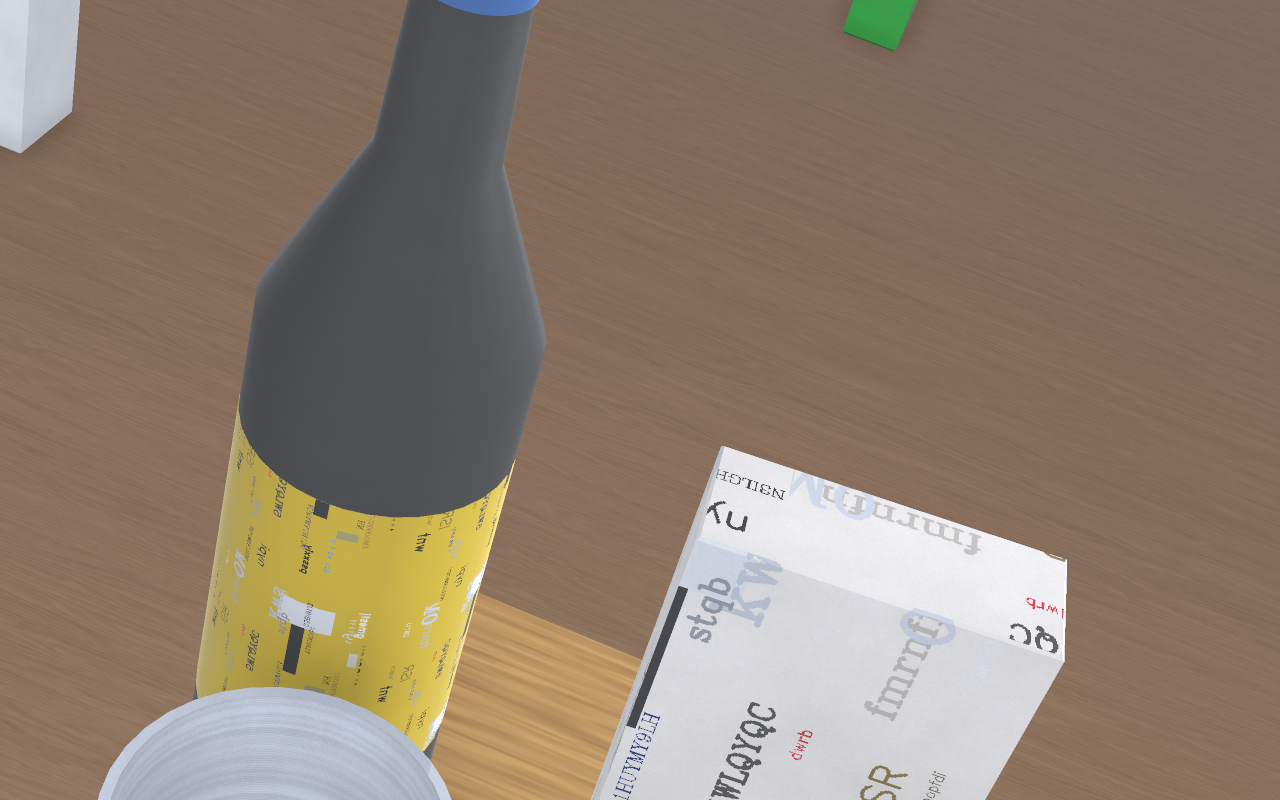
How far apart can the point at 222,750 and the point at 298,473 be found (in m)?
0.083

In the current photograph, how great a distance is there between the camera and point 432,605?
1.705 ft

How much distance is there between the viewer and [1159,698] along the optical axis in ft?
6.469

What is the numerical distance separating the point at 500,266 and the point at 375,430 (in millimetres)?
51

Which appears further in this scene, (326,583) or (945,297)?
(945,297)

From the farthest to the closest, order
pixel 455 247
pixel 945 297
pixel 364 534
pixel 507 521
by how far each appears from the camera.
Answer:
pixel 945 297, pixel 507 521, pixel 364 534, pixel 455 247

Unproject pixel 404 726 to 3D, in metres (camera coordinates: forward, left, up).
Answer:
(0.552, 0.068, -0.095)

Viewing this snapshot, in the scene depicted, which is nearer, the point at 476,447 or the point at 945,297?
the point at 476,447

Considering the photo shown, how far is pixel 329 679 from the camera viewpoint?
52.6 centimetres

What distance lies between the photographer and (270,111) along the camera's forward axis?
2.392 metres

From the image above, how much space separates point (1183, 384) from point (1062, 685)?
2.083ft

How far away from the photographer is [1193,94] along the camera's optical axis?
310.3cm

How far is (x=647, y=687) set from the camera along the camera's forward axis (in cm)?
49.3

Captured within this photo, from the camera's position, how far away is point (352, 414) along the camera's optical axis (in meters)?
0.468

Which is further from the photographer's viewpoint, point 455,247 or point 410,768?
point 410,768

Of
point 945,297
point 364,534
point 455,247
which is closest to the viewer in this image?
point 455,247

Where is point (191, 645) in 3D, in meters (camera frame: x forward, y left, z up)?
(1.705, 0.401, -0.220)

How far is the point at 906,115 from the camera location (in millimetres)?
2803

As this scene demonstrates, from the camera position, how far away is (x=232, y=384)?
198.4cm

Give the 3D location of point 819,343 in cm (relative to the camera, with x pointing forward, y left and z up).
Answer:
(230.5, -21.7, 6.8)

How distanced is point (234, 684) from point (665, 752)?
12.8 cm

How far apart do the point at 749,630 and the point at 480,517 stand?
82mm

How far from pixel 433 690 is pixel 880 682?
5.63 inches
